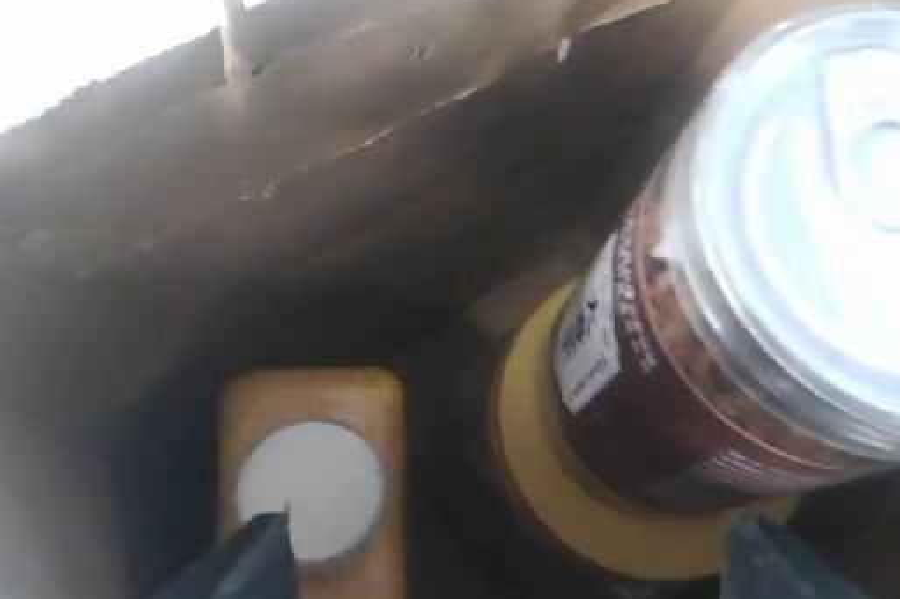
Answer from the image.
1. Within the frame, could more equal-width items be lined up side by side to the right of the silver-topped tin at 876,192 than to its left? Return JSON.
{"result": "no"}
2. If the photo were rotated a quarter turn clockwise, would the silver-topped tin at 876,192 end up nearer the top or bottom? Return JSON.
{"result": "bottom"}
